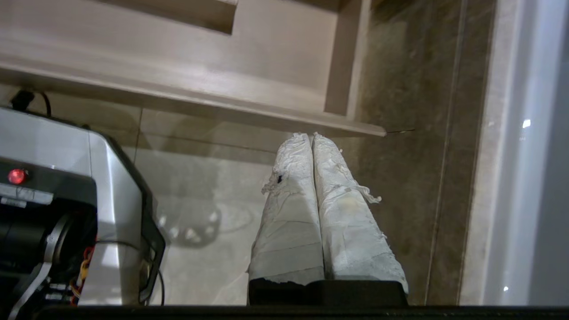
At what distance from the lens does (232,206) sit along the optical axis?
85.8 cm

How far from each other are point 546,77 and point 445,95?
13.3 cm

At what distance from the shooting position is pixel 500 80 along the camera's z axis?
423 millimetres

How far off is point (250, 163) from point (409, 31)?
533mm

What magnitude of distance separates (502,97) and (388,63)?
258 millimetres

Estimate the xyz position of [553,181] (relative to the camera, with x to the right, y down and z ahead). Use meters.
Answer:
(0.394, 0.032, 0.416)

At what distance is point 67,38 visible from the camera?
511 mm

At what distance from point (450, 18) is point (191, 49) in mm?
484

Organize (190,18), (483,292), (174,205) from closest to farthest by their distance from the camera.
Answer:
(483,292) < (190,18) < (174,205)

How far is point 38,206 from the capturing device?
1.747 feet

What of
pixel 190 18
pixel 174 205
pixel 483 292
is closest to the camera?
pixel 483 292

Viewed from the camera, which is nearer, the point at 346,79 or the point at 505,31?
the point at 505,31

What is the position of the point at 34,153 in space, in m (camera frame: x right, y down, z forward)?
(-0.449, -0.012, 0.507)

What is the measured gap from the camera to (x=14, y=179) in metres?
0.50

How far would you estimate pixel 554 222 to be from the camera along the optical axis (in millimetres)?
410

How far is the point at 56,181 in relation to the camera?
0.52 m

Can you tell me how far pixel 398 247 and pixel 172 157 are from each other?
614 mm

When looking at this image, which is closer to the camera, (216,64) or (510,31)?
(510,31)

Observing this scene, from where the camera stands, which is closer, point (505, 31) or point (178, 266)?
point (505, 31)

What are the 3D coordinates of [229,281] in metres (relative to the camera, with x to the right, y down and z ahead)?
(-0.174, 0.375, 0.878)

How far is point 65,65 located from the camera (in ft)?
1.68

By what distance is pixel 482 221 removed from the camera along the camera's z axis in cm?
41.6

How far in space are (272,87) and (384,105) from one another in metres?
0.25
